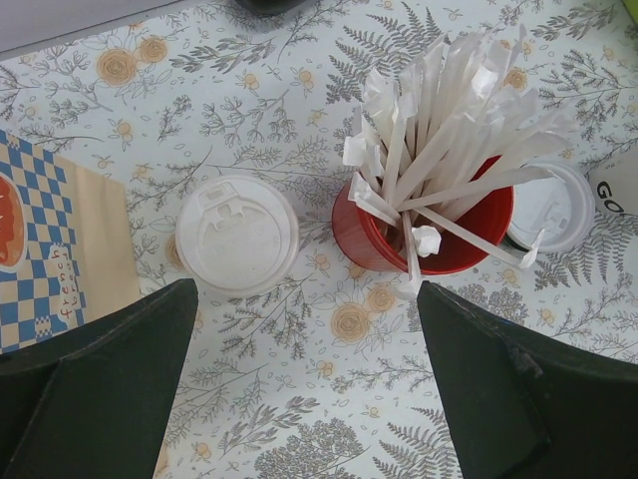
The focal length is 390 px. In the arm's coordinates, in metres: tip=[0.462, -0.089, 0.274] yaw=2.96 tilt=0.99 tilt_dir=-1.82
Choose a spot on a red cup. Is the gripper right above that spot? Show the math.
Red cup: pixel (479, 222)
Where the gripper would land: (286, 287)
Error right in the picture ≈ 0.136 m
Error up in the picture ≈ 0.048 m
Picture right, in the arm's axes = (cos(yaw), sin(yaw)) = (cos(2.96), sin(2.96)) = (-0.984, 0.181)
Picture up, in the arm's axes = (-sin(yaw), cos(yaw)) = (-0.181, -0.984)
Move = error right × picture right + error up × picture up = 0.136 × (-0.984, 0.181) + 0.048 × (-0.181, -0.984) = (-0.143, -0.023) m
Goal = tip + move = (0.462, -0.089) + (-0.143, -0.023) = (0.319, -0.112) m
Length of the move = √((-0.143)² + (-0.023)²) = 0.145 m
Lined up (within 0.02 m)? 0.145 ≥ 0.02, so no
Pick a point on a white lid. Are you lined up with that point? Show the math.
White lid: pixel (237, 227)
Where the gripper would land: (286, 287)
Error right in the picture ≈ -0.039 m
Error up in the picture ≈ 0.043 m
Picture right, in the arm's axes = (cos(yaw), sin(yaw)) = (cos(2.96), sin(2.96)) = (-0.984, 0.181)
Picture up, in the arm's axes = (-sin(yaw), cos(yaw)) = (-0.181, -0.984)
Move = error right × picture right + error up × picture up = -0.039 × (-0.984, 0.181) + 0.043 × (-0.181, -0.984) = (0.031, -0.049) m
Goal = tip + move = (0.462, -0.089) + (0.031, -0.049) = (0.493, -0.138) m
Length of the move = √(0.031² + (-0.049)²) = 0.058 m
Lined up (within 0.02 m)? 0.058 ≥ 0.02, so no
